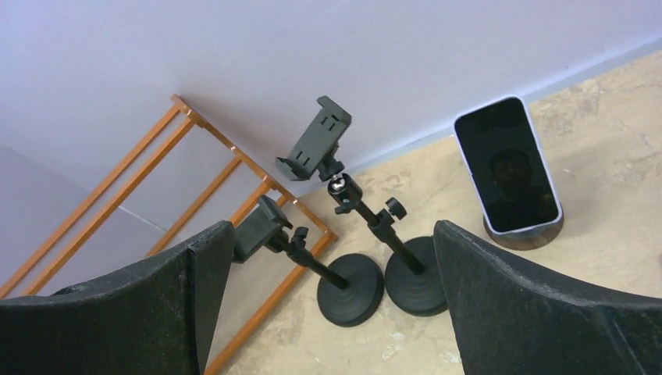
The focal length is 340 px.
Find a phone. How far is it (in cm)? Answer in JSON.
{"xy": [495, 133], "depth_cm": 35.4}
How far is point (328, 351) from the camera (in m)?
0.488
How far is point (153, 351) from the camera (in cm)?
8.5
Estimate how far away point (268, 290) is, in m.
0.608
